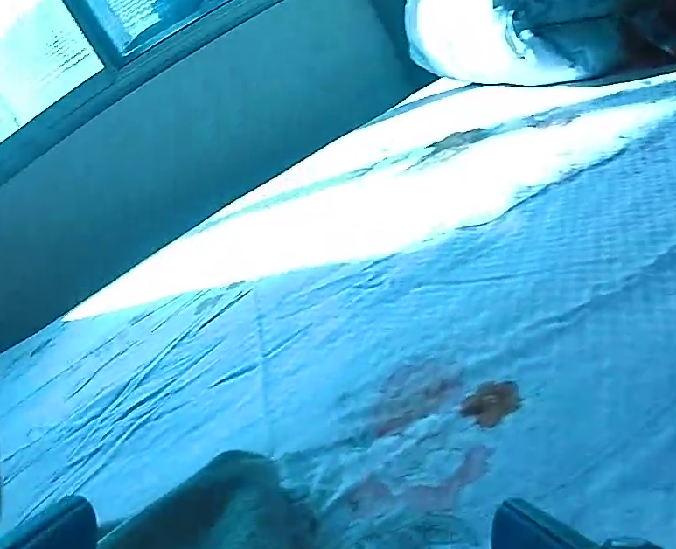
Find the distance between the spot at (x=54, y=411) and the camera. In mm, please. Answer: 670 millimetres
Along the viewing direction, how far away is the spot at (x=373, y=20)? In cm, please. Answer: 181.3 centimetres
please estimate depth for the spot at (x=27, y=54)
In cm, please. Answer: 188.3 centimetres
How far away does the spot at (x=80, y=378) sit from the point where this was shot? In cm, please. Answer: 74.2 centimetres
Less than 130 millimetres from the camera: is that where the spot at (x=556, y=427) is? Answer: Nope
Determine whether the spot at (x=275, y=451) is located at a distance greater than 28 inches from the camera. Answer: Nope
